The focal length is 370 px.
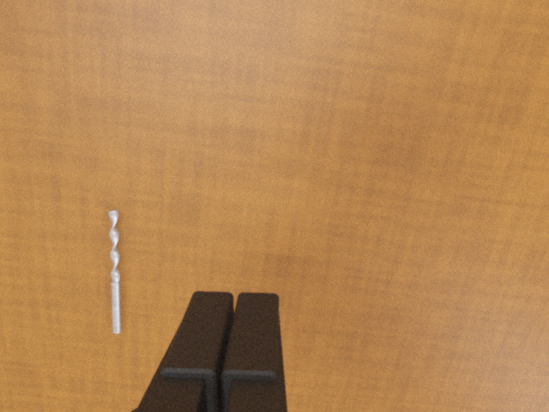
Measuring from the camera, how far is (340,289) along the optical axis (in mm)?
149

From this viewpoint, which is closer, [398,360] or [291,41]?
[291,41]

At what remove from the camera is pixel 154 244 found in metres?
0.143

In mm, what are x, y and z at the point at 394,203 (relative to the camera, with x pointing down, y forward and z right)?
(-1, 137, 44)

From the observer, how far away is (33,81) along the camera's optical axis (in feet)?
0.407

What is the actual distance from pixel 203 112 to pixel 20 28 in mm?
63

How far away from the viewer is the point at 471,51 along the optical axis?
4.71 inches

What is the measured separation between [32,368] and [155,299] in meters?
0.068

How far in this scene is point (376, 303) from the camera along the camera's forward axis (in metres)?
0.150

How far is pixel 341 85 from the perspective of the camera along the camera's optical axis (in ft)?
0.405

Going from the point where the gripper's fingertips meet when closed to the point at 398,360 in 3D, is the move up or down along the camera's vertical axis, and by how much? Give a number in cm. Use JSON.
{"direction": "down", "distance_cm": 3.6}

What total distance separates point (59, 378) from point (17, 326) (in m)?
0.030

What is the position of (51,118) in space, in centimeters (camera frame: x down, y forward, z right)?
(-3.0, 12.8, -7.7)

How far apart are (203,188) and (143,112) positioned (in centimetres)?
3.3

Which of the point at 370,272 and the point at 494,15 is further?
the point at 370,272

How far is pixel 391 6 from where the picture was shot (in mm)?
116

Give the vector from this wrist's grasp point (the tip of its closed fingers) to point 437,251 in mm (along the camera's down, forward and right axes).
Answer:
(-13, 53, 72)

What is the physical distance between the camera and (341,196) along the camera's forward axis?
5.35 inches

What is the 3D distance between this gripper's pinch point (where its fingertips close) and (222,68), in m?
0.083

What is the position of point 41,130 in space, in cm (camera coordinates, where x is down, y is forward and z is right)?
(-2.6, 13.0, -8.1)

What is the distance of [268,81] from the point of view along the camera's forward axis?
123mm

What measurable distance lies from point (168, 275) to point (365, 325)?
8.3 cm

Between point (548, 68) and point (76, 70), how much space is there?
0.506ft

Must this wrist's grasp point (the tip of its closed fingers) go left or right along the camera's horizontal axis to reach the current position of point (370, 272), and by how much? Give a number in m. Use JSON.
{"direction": "right", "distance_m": 0.047}
